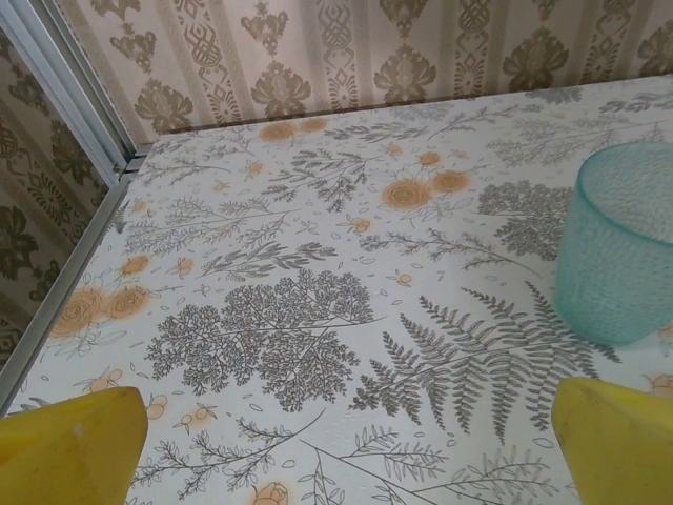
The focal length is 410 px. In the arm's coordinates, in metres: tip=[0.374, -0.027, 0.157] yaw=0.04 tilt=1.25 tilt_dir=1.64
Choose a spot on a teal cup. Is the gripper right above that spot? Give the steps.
Teal cup: pixel (619, 247)
Going straight down, the gripper lands: below the image
Offset right in the image ≈ 0.118 m
Offset up in the image ≈ 0.087 m
Image right, in the arm's axes = (cos(yaw), sin(yaw)) = (cos(0.04), sin(0.04)) = (0.999, 0.040)
Image up, in the arm's axes = (-sin(yaw), cos(yaw)) = (-0.040, 0.999)
Move = offset right × image right + offset up × image up = 0.118 × (0.999, 0.040) + 0.087 × (-0.040, 0.999) = (0.114, 0.092) m
Target = tip + move = (0.374, -0.027) + (0.114, 0.092) = (0.488, 0.065) m
Distance to move = √(0.114² + 0.092²) = 0.146 m
Lined up (within 0.02 m)? 0.146 ≥ 0.02, so no
